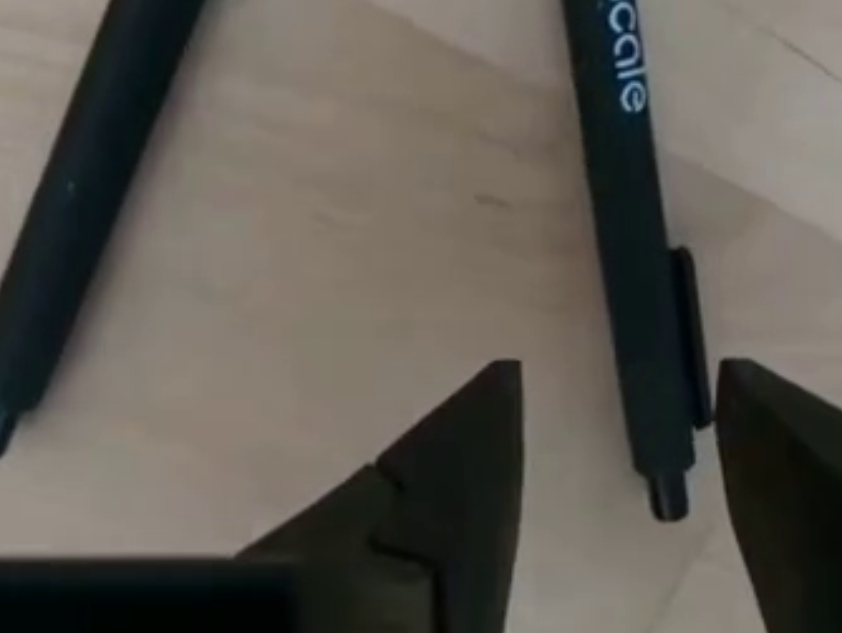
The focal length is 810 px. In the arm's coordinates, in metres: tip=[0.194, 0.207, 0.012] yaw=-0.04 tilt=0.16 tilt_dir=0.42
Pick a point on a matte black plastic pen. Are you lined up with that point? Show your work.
Matte black plastic pen: at (616, 97)
Spot straight below the gripper: (581, 325)
Error right in the image ≈ 0.004 m
Error up in the image ≈ 0.037 m
Image right, in the arm's axes = (cos(yaw), sin(yaw)) = (cos(-0.04), sin(-0.04)) = (0.999, -0.040)
Image up, in the arm's axes = (-sin(yaw), cos(yaw)) = (0.040, 0.999)
Move = error right · image right + error up · image up = 0.004 · (0.999, -0.040) + 0.037 · (0.040, 0.999) = (0.005, 0.037) m
Goal = tip + move = (0.194, 0.207) + (0.005, 0.037) = (0.199, 0.244) m
Distance to move = √(0.005² + 0.037²) = 0.037 m
Lined up (within 0.02 m)? 0.037 ≥ 0.02, so no
